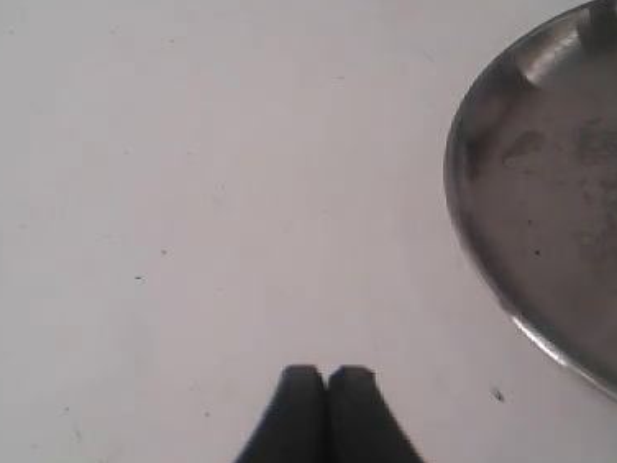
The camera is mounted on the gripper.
Determine whether the spot at pixel [486, 245] or the spot at pixel [330, 422] is closer to the camera.
spot at pixel [330, 422]
What is the distance between the camera and the spot at pixel [205, 97], in centimetres?
40.4
Where along the depth axis is the spot at pixel [33, 150], counting from the camera, in centimetres?
39.2
